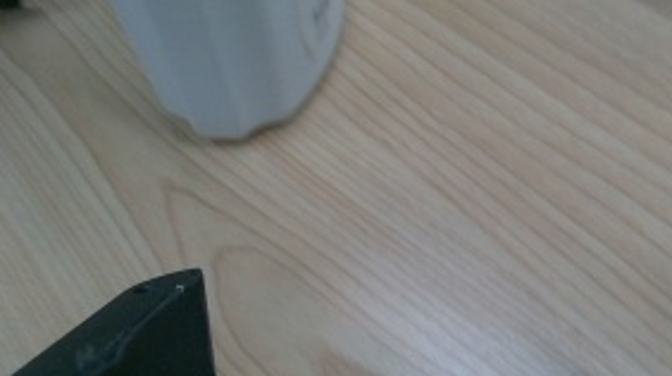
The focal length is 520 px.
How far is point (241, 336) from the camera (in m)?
0.128
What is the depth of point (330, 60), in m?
0.171
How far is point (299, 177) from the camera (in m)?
0.152
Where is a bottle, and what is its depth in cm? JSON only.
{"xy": [234, 32], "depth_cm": 12.9}
